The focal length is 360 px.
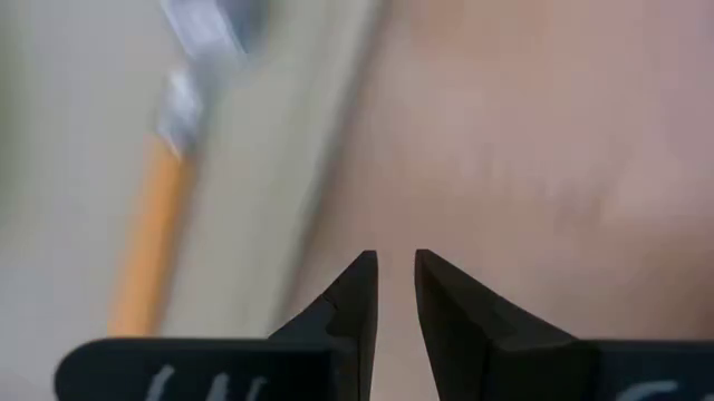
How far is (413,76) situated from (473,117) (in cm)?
2.8

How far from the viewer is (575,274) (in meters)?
0.139

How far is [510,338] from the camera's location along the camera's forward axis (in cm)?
5.7

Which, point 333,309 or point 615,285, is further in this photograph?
point 615,285

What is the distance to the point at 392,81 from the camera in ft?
0.460

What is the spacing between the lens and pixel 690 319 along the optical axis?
0.445 ft

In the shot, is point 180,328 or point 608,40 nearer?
point 608,40

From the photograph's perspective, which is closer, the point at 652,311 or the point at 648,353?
the point at 648,353

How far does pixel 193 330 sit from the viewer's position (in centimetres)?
17.9

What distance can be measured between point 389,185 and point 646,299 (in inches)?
4.27

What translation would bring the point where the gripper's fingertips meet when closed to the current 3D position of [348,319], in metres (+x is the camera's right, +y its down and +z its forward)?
(-0.012, 0.002, -0.046)

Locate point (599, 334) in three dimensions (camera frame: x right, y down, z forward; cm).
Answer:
(9.6, 5.3, 14.1)

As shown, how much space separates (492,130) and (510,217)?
0.114 ft

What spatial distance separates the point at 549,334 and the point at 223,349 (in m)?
0.051

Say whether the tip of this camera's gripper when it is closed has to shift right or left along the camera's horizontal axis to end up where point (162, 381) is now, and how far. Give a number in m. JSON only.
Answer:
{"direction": "left", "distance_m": 0.030}

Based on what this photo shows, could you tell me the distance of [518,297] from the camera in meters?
0.144

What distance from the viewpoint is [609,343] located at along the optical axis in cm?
3.5

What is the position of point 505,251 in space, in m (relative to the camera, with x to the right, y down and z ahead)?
(0.059, 0.020, 0.143)

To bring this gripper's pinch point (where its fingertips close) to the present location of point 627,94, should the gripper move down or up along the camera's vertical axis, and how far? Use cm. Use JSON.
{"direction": "up", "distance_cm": 5.7}

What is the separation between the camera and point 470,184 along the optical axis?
141 millimetres

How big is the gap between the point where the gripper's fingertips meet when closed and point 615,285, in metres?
0.094

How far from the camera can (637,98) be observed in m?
0.126

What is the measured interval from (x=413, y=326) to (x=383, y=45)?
0.117 meters

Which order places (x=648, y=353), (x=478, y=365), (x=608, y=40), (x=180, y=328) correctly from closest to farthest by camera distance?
(x=648, y=353) → (x=478, y=365) → (x=608, y=40) → (x=180, y=328)

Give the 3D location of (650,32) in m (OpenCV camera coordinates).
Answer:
(0.100, -0.058, 0.122)

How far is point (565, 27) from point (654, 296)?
0.351 feet

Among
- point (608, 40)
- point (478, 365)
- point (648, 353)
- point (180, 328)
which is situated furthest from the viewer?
point (180, 328)
